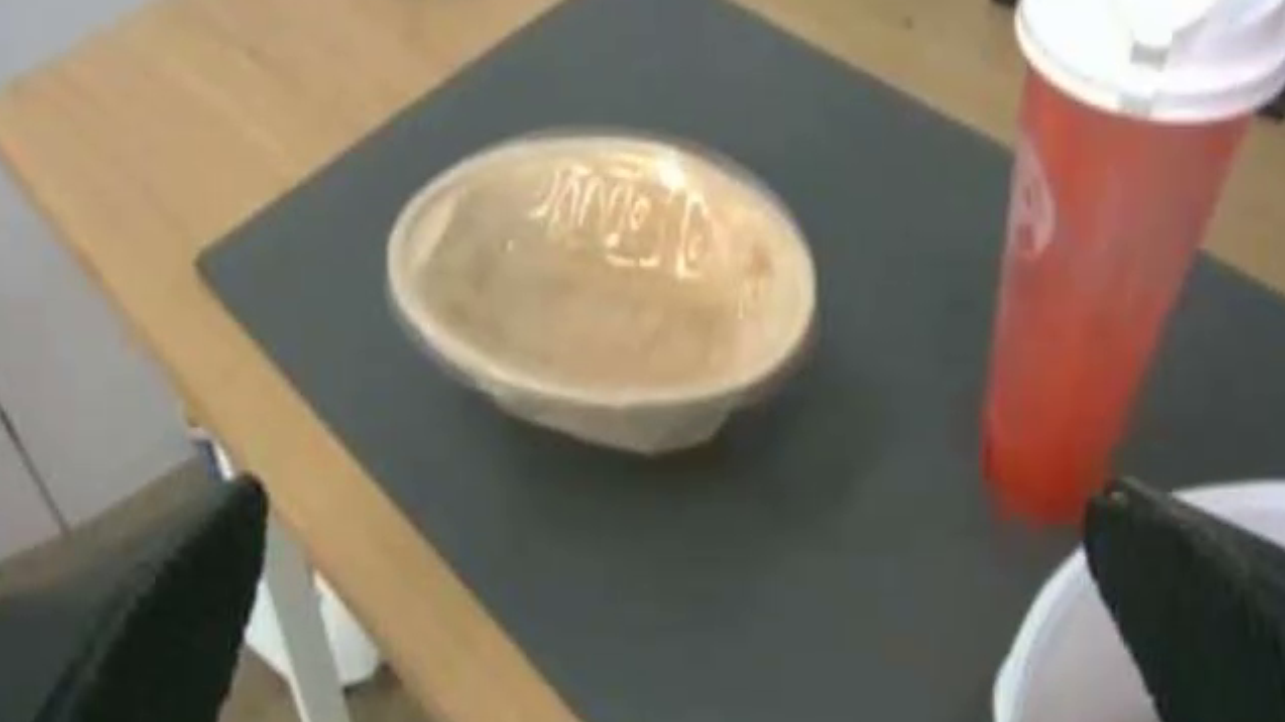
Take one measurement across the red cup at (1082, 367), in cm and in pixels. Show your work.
Actual size: about 16.2 cm
Opposite edges: (1051, 519), (1134, 116)
Size in the image = sqrt((1134 - 1051)^2 + (519 - 116)^2) = 411 px
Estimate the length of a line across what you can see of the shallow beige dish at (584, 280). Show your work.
Actual size: about 21.5 cm
Opposite edges: (391, 232), (808, 336)
Size in the image = sqrt((808 - 391)^2 + (336 - 232)^2) = 430 px
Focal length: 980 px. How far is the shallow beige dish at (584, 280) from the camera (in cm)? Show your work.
Depth = focal length * actual size / size in the image = 980 * 21.5 / 430 = 49.0 cm
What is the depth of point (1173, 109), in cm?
31.3
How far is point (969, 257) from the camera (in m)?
0.557
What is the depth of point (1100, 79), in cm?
32.0
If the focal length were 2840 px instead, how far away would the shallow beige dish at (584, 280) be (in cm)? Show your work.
Depth = focal length * actual size / size in the image = 2840 * 21.5 / 430 = 142.0 cm
